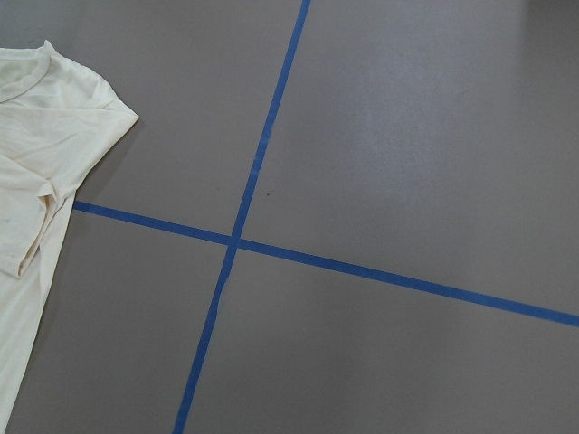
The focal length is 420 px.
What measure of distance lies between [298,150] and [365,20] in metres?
0.181

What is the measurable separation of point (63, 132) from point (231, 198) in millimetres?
214

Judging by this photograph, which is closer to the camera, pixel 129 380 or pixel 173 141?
pixel 129 380

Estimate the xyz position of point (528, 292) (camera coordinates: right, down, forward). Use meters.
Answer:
(0.223, 0.072, 0.392)

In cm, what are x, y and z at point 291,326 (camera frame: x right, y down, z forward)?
(0.1, 10.6, 39.9)

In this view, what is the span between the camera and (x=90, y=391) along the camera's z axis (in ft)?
1.303

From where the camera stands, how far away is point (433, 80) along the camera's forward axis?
1.509ft

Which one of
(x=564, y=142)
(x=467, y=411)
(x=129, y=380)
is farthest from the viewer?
(x=564, y=142)

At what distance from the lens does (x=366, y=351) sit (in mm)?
388

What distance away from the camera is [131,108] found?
1.575ft

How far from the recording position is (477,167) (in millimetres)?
429

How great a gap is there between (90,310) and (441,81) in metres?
0.440

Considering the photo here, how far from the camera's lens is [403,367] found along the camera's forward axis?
38.2cm

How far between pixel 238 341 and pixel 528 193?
322 millimetres

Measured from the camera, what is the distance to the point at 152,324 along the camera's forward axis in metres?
0.410

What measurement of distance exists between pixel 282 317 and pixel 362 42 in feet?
1.049

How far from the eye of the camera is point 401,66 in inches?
18.41

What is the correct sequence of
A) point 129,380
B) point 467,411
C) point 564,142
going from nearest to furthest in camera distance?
point 467,411
point 129,380
point 564,142

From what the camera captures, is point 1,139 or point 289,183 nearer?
point 289,183

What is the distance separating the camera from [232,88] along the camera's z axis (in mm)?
476

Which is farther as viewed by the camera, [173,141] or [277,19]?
[277,19]

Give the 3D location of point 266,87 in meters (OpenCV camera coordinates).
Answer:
(-0.027, -0.146, 0.474)

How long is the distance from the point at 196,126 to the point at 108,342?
243mm
